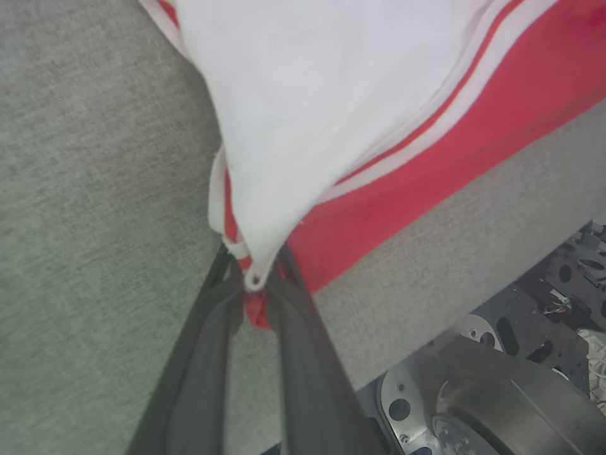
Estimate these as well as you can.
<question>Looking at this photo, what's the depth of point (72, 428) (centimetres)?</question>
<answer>9.3 cm.</answer>
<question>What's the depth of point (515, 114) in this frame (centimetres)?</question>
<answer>12.6 cm.</answer>
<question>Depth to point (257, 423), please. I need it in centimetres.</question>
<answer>12.0 cm.</answer>
